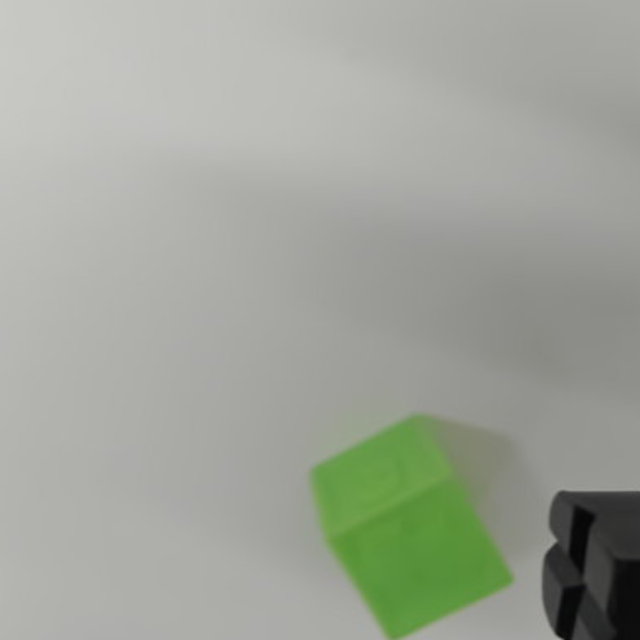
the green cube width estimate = 5.1 cm.
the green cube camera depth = 30.0 cm.
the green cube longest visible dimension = 7.2 cm.
